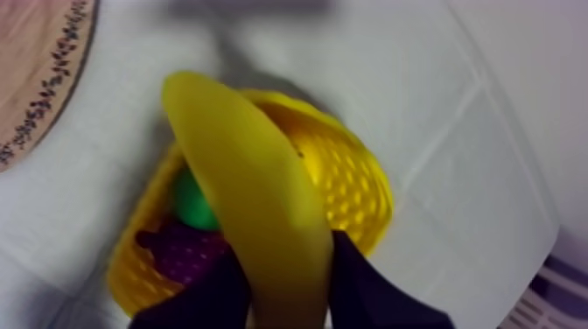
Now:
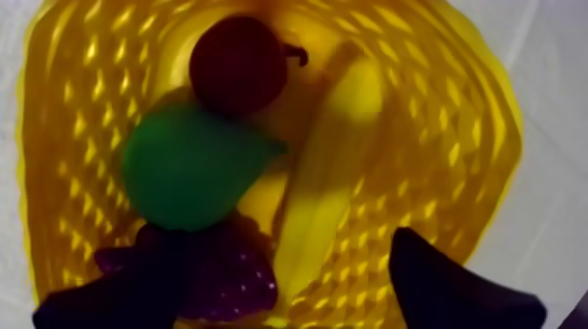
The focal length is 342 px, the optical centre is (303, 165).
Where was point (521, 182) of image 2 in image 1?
[411, 250]
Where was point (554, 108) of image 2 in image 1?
[444, 203]
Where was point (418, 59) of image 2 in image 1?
[349, 163]
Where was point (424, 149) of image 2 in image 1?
[344, 212]
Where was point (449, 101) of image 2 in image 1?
[361, 187]
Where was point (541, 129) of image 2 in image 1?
[431, 215]
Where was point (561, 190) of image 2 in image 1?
[445, 262]
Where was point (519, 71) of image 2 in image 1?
[419, 175]
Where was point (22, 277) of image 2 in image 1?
[40, 243]
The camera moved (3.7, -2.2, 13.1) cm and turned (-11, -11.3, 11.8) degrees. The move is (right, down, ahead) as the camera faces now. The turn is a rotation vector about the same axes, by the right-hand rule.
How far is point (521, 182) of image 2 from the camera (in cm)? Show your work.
Same point in image 1: (411, 250)
Lens distortion: too large to triangulate
Depth ≈ 26.0 cm
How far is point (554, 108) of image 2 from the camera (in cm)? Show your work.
Same point in image 1: (444, 203)
Lens distortion: too large to triangulate
Depth ≈ 23.7 cm
